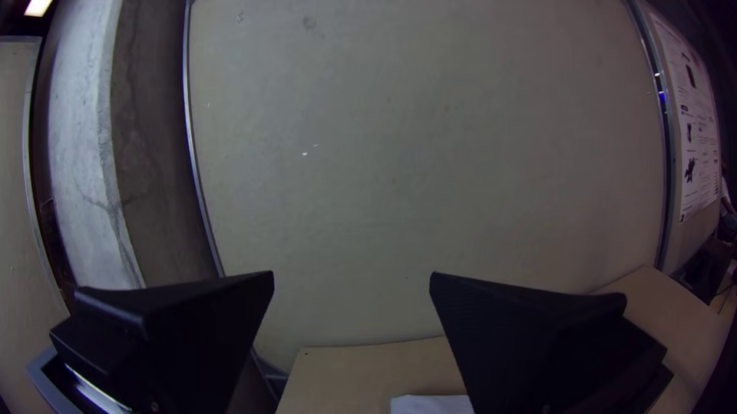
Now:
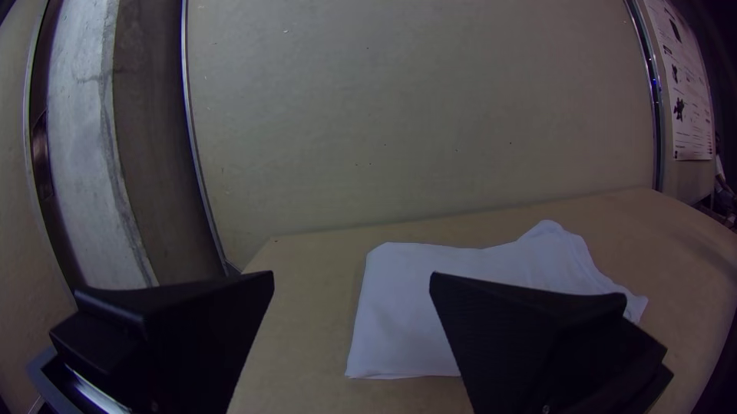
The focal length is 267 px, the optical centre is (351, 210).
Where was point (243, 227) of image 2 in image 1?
[269, 331]
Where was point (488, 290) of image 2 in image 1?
on the gripper
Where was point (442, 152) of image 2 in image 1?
hidden
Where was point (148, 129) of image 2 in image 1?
[171, 253]
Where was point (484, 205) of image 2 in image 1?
hidden
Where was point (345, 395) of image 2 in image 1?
out of view
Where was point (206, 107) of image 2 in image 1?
[226, 227]
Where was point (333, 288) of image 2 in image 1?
out of view
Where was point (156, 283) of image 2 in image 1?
hidden
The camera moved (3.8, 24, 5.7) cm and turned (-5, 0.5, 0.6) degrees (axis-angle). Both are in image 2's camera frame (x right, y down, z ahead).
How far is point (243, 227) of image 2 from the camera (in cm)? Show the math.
Match in image 1: (269, 331)
Lens distortion: too large to triangulate
Depth by eye ≈ 62.5 cm
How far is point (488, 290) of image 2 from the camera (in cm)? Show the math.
Match in image 1: it moves with the camera, so can't triangulate
Depth by eye ≈ 6.5 cm
